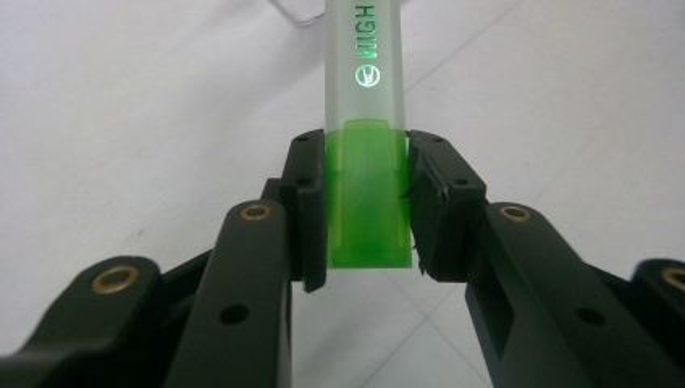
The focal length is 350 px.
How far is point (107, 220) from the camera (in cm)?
16.7
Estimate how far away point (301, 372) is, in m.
0.150
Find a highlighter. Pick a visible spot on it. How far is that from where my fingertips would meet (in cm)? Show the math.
Where the fingertips would meet: at (358, 179), depth ≈ 10.8 cm
Highlighter: at (369, 194), depth ≈ 9.2 cm
Forward = object depth - fingertip depth = 9.2 - 10.8 = -1.6 cm
Right of the fingertips ≈ 0.2 cm
Down from the fingertips ≈ 0.5 cm
Distance = √(forward² + right² + down²) = √((-1.6)² + 0.2² + 0.5²) = 1.7 cm
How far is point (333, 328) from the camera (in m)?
0.157
